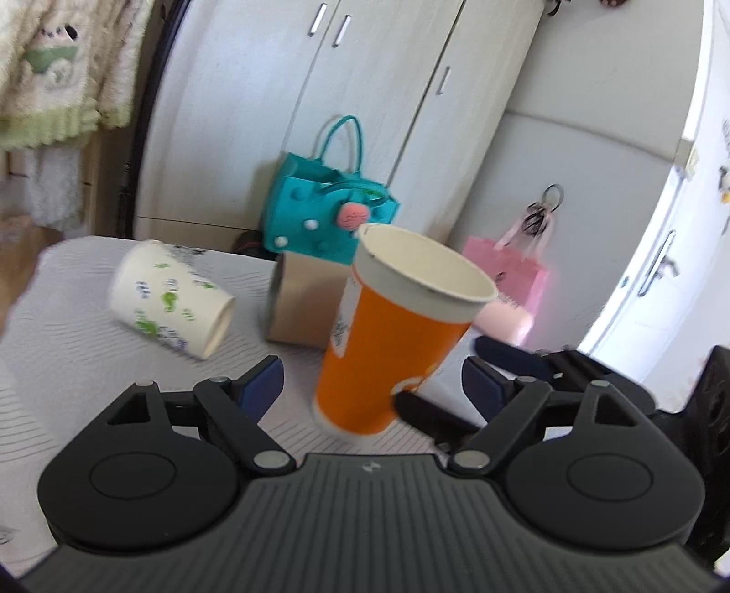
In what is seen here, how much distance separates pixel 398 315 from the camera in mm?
164

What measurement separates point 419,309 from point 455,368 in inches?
8.47

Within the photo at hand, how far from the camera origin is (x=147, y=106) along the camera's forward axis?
60.6 centimetres

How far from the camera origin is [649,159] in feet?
2.00

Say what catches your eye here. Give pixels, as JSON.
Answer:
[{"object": "table", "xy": [69, 365]}]

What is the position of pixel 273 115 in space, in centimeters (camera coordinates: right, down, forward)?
(-23.4, -40.9, 74.3)

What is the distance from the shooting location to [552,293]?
2.806ft

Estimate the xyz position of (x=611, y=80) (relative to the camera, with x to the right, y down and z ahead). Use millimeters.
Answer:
(727, -602, 688)

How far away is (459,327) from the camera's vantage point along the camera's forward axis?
17.3 cm

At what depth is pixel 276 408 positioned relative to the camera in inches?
8.55

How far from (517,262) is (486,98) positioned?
570mm

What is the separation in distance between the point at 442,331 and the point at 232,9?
32.42 inches

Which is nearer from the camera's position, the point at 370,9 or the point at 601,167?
the point at 370,9

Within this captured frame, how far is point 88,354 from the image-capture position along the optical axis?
172mm

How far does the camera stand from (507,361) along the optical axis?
0.20 m

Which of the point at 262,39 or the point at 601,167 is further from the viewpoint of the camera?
the point at 601,167

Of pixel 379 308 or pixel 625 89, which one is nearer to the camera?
pixel 379 308

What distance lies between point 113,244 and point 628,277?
3.359ft
